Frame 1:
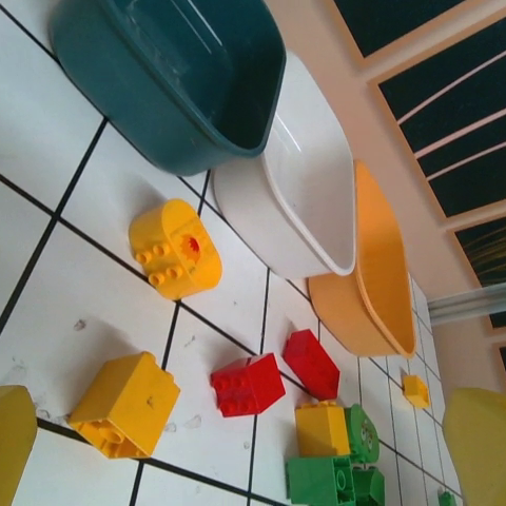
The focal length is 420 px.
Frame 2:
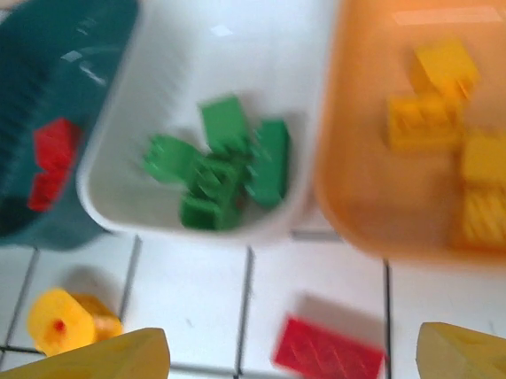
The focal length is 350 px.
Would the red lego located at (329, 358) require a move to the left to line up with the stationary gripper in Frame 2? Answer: yes
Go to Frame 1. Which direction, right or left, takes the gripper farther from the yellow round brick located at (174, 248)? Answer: right
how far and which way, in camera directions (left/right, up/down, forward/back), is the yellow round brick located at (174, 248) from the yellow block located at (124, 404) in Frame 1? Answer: right: 1.4 cm, then up: 7.3 cm, then forward: 6.1 cm
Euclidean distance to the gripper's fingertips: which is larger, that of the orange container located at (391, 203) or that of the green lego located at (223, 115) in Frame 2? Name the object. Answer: the green lego
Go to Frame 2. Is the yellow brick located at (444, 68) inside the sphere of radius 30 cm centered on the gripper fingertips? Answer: yes
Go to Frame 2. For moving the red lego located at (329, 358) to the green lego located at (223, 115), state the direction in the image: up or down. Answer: up
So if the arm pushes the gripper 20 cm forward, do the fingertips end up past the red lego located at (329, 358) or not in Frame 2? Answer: yes
